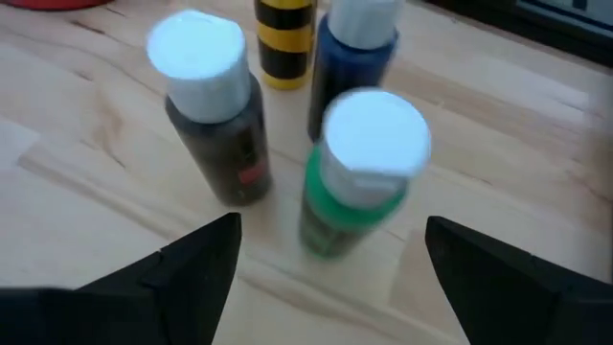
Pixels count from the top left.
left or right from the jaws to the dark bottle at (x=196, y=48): left
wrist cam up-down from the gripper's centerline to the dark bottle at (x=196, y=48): up 5.8 cm
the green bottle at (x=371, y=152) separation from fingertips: 4.4 cm
